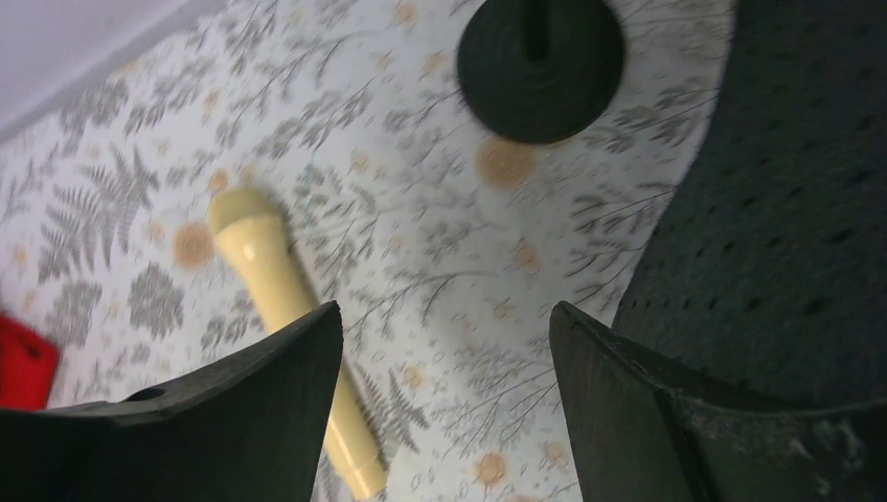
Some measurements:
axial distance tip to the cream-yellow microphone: 13.6 centimetres
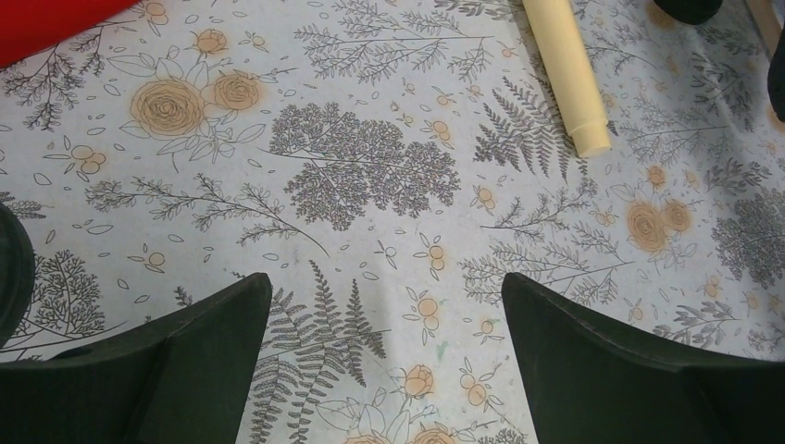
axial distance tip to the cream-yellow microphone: 19.8 centimetres
